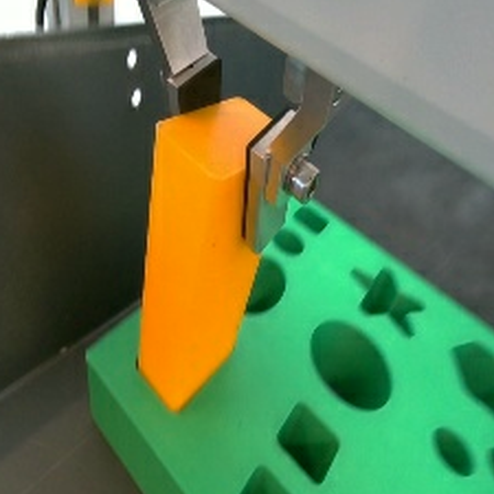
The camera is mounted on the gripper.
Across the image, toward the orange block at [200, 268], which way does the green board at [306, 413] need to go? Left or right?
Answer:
Left
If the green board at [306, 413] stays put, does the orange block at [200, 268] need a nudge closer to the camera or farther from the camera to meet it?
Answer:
Farther
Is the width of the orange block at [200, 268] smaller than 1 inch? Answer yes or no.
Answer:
No
